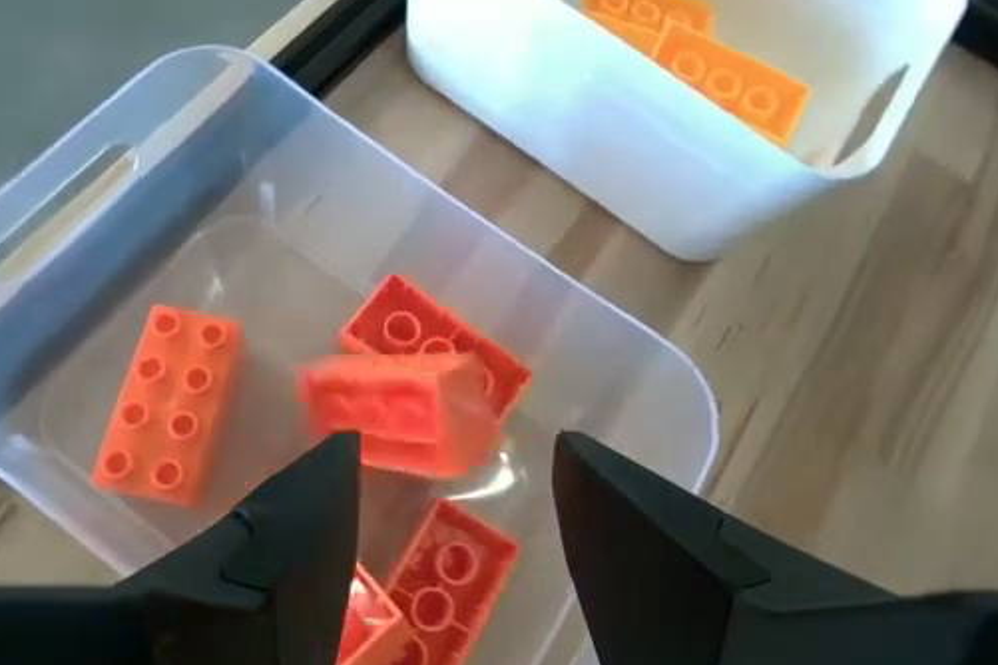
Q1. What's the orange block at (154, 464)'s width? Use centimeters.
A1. 3.4 cm.

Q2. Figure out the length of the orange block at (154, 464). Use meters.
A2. 0.063 m.

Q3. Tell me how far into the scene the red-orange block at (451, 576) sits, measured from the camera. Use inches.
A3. 8.2 in.

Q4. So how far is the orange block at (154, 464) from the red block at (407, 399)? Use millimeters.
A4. 85 mm.

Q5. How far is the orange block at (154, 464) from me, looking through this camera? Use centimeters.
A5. 20.8 cm.

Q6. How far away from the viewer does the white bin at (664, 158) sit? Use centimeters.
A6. 24.7 cm.

